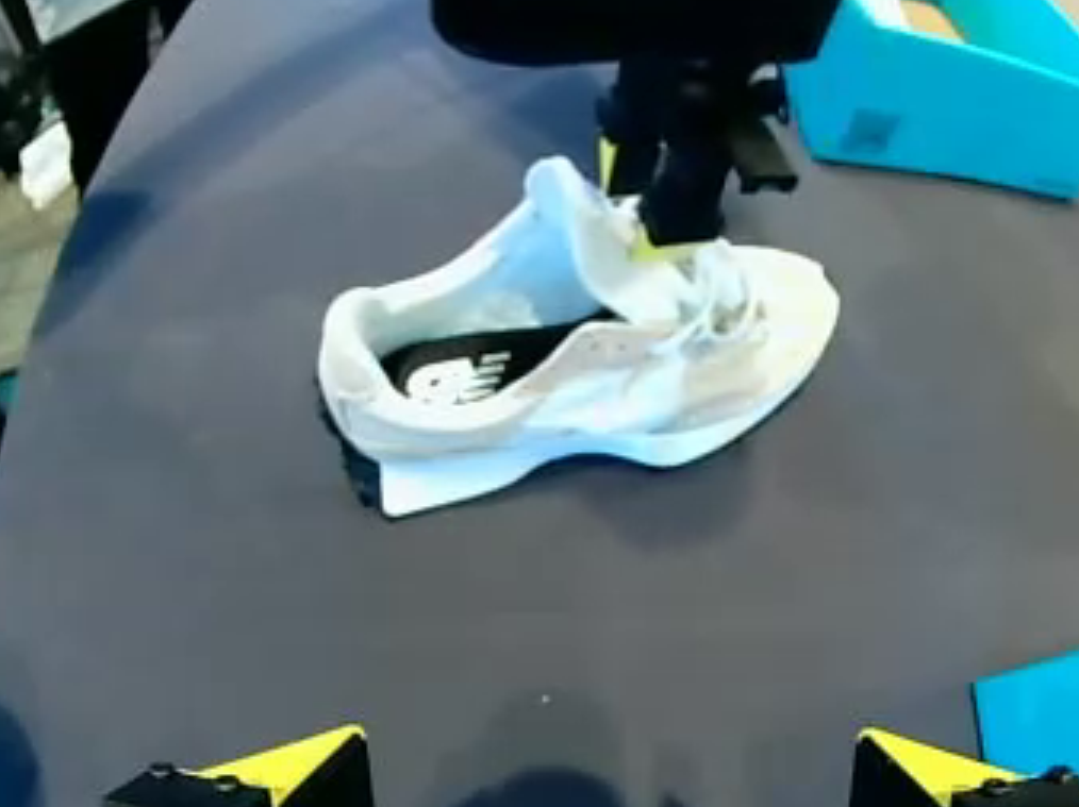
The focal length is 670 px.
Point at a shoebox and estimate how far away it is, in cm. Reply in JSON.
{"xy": [975, 87], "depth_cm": 39.2}
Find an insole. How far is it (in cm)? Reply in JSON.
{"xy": [458, 368], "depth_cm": 33.9}
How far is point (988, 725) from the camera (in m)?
0.329
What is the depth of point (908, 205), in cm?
47.3
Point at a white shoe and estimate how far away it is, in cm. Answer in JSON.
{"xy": [700, 336], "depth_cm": 31.3}
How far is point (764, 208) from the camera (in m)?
0.453
